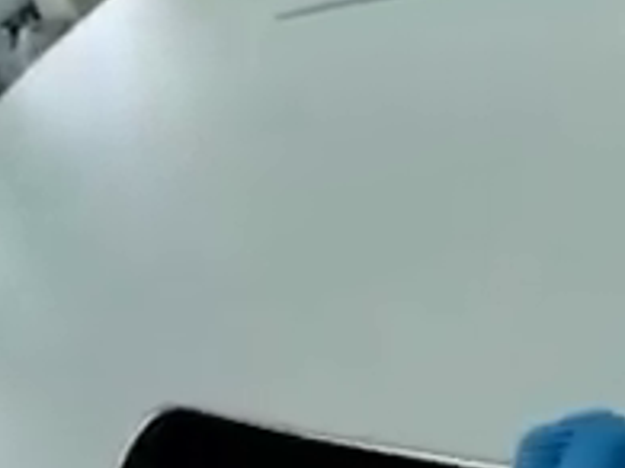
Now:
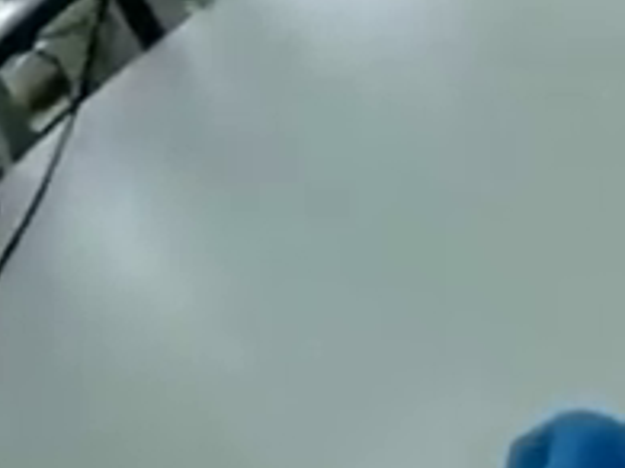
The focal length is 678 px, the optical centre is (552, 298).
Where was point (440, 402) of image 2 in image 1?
[50, 446]
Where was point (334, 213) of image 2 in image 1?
[1, 330]
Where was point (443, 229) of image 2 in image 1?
[59, 322]
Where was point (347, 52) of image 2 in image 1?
[20, 194]
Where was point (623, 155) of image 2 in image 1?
[169, 230]
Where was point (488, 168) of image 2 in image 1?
[88, 267]
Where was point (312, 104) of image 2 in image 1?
out of view
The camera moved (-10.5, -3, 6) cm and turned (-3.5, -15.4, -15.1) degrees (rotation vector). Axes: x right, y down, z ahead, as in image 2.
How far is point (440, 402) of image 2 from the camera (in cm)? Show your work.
Same point in image 1: (50, 446)
Lens distortion: too large to triangulate
Depth by eye ≈ 18.5 cm
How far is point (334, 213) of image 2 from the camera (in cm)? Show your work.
Same point in image 1: (1, 330)
Lens distortion: too large to triangulate
Depth by eye ≈ 25.7 cm
